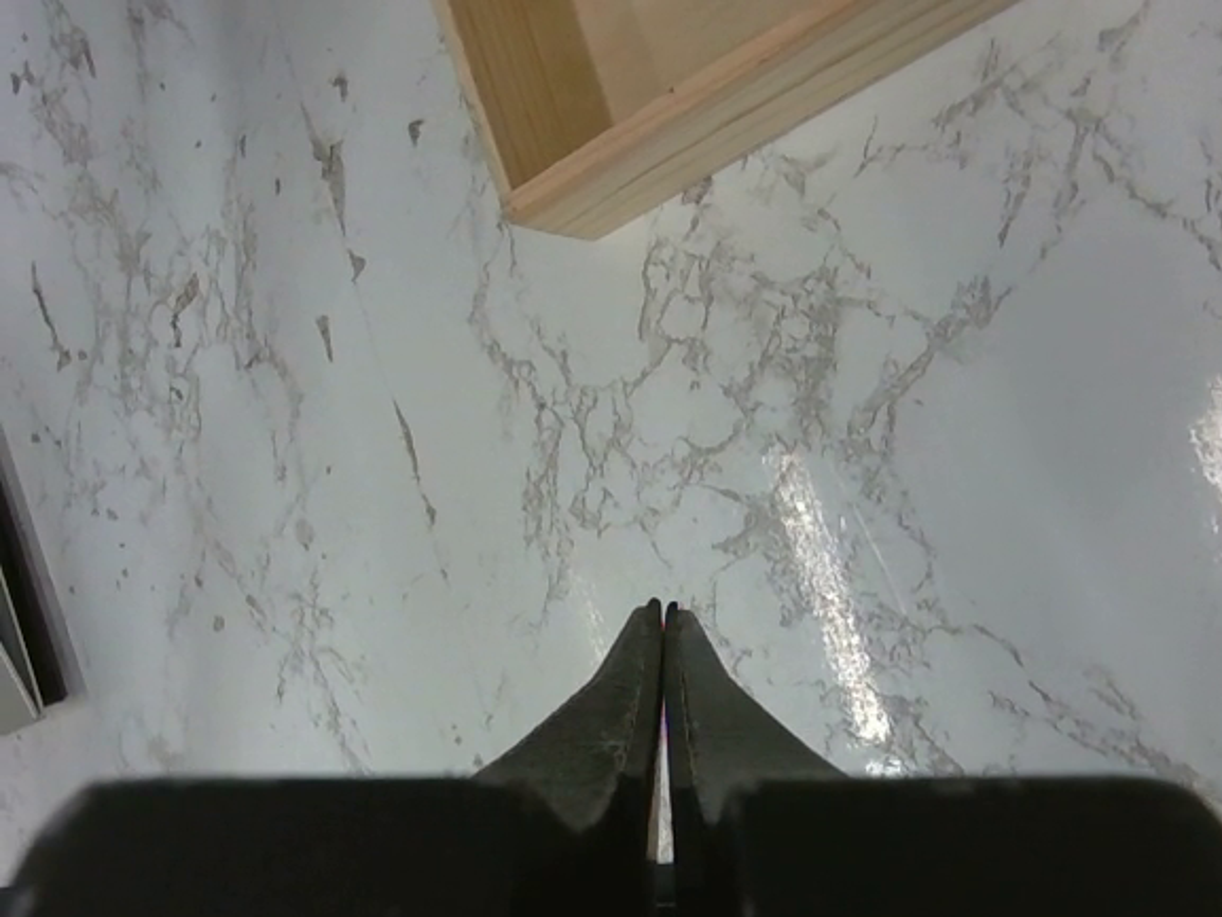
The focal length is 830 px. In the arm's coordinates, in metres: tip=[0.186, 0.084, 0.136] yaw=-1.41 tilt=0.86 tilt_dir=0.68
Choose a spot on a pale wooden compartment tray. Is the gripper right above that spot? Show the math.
Pale wooden compartment tray: at (608, 104)
Spot straight below the gripper: (866, 523)
Gap right in the image ≈ -0.088 m
Gap up in the image ≈ 0.136 m
Image right, in the arm's axes = (cos(yaw), sin(yaw)) = (cos(-1.41), sin(-1.41)) = (0.160, -0.987)
Image up, in the arm's axes = (-sin(yaw), cos(yaw)) = (0.987, 0.160)
Move = gap right × image right + gap up × image up = -0.088 × (0.160, -0.987) + 0.136 × (0.987, 0.160) = (0.120, 0.109) m
Target = tip + move = (0.186, 0.084) + (0.120, 0.109) = (0.306, 0.193) m
Distance to move = √(0.120² + 0.109²) = 0.162 m
Lined up (within 0.02 m)? 0.162 ≥ 0.02, so no
